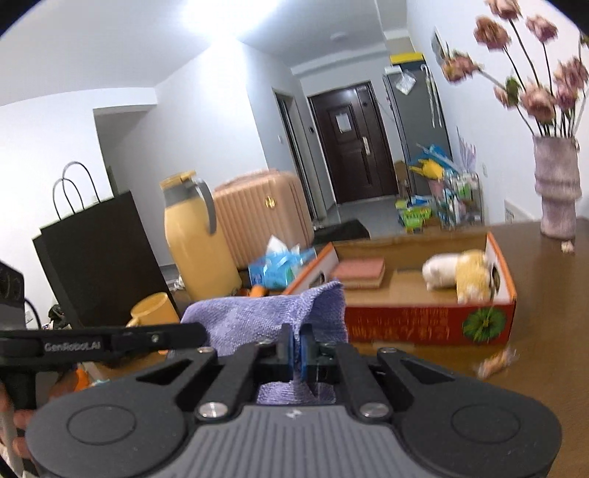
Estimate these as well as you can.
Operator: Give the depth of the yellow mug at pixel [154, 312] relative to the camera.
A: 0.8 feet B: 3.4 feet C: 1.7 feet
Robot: C
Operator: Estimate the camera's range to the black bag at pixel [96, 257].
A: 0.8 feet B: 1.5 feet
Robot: B
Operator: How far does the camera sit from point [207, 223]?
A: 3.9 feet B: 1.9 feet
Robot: B
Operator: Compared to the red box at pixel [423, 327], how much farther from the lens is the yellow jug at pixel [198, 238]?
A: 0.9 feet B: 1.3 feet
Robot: A
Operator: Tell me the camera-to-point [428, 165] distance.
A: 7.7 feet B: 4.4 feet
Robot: A
